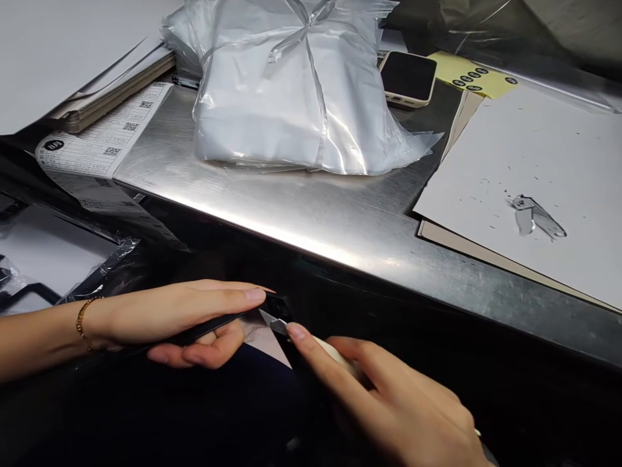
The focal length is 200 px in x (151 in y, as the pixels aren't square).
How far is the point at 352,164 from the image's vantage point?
237mm

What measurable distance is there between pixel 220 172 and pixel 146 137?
0.102 meters

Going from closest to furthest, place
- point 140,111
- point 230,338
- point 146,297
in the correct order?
point 146,297
point 230,338
point 140,111

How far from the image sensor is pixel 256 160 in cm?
19.5

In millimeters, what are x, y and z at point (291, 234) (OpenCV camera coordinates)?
(-16, 1, 196)

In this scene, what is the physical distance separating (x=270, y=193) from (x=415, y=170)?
0.171 m

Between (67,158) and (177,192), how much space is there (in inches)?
4.87

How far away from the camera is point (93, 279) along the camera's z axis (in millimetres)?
187

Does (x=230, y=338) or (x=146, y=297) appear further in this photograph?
(x=230, y=338)

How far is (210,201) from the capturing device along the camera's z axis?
0.174 meters

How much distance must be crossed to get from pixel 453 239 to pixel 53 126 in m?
0.428

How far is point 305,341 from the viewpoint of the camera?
14.0 cm

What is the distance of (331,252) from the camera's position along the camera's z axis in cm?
20.5

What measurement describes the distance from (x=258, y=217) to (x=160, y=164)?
0.414ft

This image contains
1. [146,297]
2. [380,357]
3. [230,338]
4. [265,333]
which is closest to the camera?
[146,297]

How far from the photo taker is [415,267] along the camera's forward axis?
23.4 centimetres

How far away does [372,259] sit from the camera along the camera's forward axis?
21.9 centimetres

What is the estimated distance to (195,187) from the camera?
174mm

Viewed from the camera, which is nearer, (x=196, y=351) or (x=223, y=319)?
(x=196, y=351)

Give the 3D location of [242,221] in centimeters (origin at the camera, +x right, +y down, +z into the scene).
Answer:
(-5.8, -1.5, 18.0)

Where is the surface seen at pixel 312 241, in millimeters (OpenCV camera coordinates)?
(1, 9, 202)

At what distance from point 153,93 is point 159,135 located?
9.2 cm

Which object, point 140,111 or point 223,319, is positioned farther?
point 140,111
